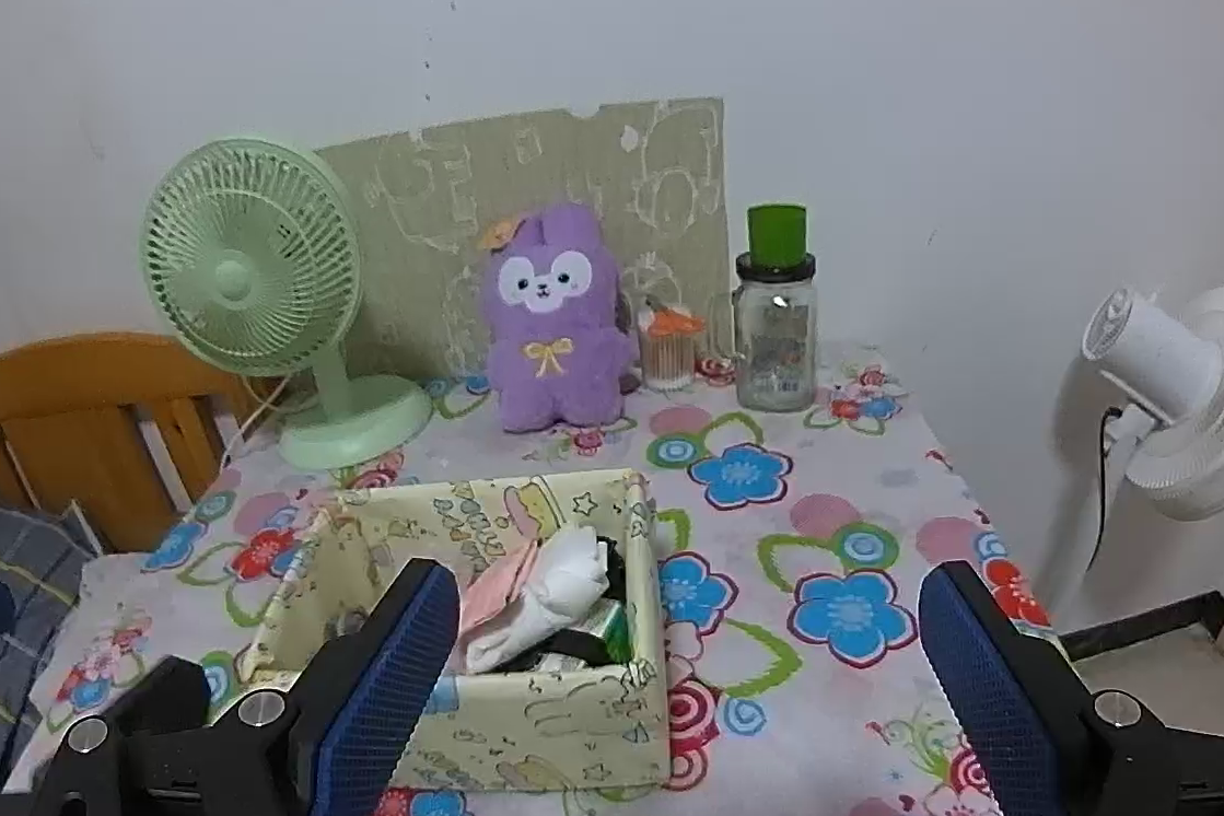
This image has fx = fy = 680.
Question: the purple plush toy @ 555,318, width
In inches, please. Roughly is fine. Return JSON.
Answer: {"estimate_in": 5}

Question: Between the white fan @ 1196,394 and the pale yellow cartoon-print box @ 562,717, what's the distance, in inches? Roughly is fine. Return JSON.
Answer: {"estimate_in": 28}

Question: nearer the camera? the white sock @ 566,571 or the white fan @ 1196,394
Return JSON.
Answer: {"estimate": "white sock"}

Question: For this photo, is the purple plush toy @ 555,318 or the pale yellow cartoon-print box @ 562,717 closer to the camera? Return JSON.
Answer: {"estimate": "pale yellow cartoon-print box"}

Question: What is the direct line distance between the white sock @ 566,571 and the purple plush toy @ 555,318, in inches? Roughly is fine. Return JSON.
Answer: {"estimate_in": 13}

